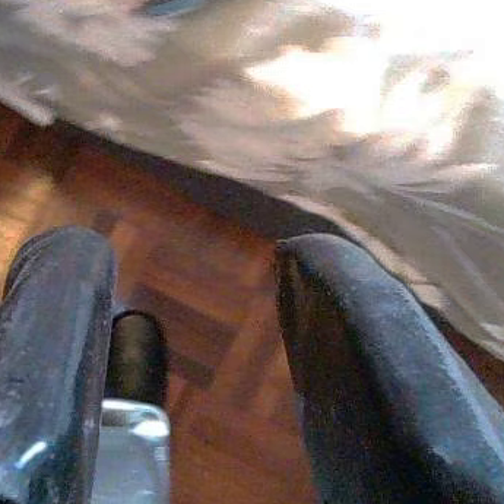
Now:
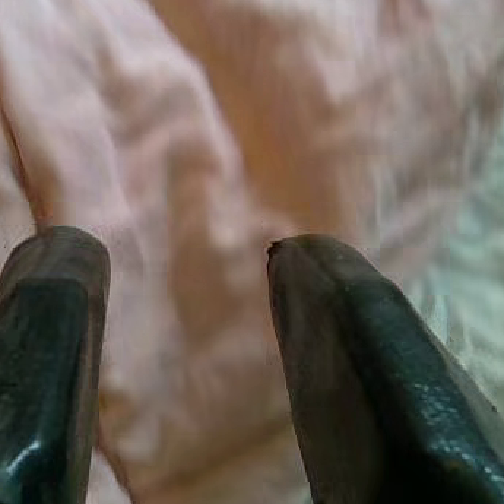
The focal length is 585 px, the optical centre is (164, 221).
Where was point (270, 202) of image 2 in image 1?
out of view
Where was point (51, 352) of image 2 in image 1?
on the gripper
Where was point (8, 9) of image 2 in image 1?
out of view
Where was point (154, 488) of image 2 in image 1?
out of view
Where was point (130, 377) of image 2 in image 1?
out of view
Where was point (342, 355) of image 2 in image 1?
on the gripper
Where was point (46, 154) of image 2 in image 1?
out of view
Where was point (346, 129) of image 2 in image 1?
out of view
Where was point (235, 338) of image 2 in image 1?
out of view
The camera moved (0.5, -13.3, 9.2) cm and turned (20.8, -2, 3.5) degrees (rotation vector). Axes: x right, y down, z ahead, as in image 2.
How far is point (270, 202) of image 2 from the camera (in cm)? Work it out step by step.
Same point in image 1: out of view, so can't triangulate
Depth by eye ≈ 15.5 cm
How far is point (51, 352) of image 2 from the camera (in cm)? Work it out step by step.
Same point in image 1: it moves with the camera, so can't triangulate
Depth by eye ≈ 6.2 cm
